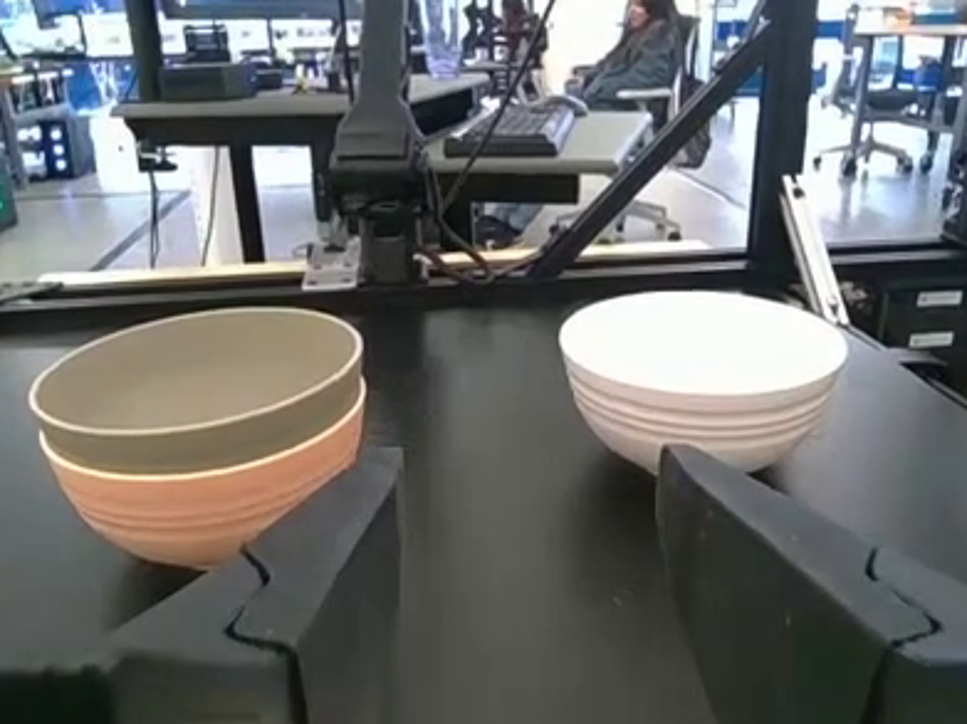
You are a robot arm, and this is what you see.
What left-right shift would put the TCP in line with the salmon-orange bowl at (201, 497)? 4.6 inches left
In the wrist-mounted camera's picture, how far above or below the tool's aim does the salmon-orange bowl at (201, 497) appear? 4.5 inches down
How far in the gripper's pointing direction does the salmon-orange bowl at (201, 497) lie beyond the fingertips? 7.5 inches
